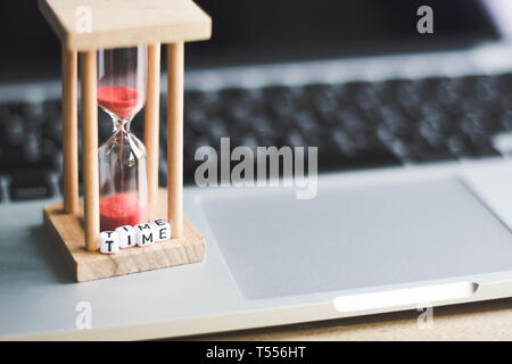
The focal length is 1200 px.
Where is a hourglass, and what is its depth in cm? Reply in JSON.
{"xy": [122, 139], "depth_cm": 43.4}
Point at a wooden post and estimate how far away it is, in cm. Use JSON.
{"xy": [90, 148], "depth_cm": 41.0}
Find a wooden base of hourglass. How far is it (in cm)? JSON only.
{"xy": [125, 257], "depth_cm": 42.0}
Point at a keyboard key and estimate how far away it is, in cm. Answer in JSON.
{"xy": [30, 187], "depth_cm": 47.2}
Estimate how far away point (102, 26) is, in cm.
39.2
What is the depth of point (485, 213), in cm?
46.9
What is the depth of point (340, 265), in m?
0.429
